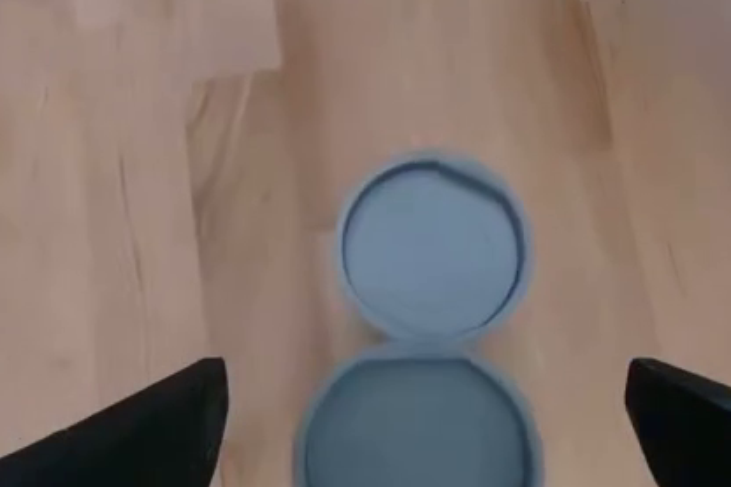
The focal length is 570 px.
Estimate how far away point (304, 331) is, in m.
0.233
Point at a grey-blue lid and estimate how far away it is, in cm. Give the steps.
Pixel: (431, 232)
Opposite edges: (338, 246), (529, 246)
Apparent size = 529 - 338 = 191 px
True size ≈ 6.2 cm
Depth = focal length × true size / apparent size = 570 × 6.2 / 191 = 18.5 cm
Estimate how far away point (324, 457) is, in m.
0.147
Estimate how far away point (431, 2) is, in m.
0.262
